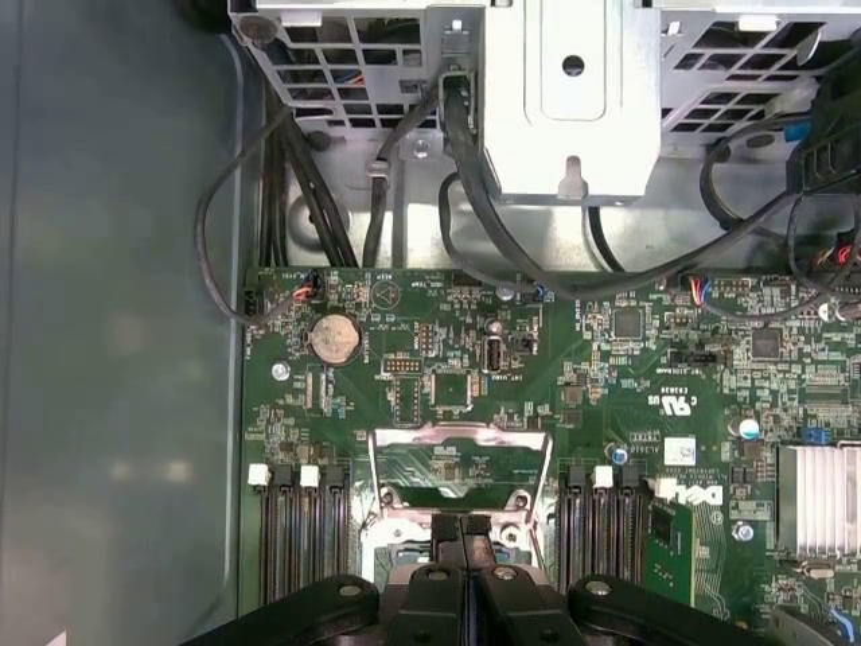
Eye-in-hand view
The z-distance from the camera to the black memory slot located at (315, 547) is 22.2 centimetres.
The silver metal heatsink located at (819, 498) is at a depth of 21.1 centimetres.
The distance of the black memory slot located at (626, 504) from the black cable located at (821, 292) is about 11.7 centimetres.
